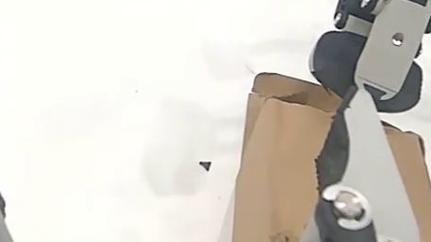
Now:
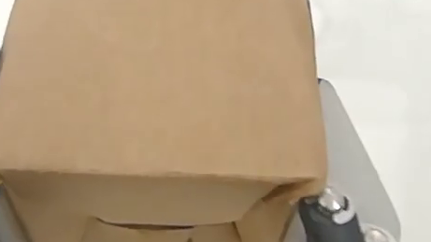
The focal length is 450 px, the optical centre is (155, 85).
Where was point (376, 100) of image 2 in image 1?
out of view
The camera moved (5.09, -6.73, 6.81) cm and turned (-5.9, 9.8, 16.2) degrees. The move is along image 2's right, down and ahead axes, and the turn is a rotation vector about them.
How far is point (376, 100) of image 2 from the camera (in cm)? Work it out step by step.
Match in image 1: out of view, so can't triangulate
Depth ~ 31.4 cm
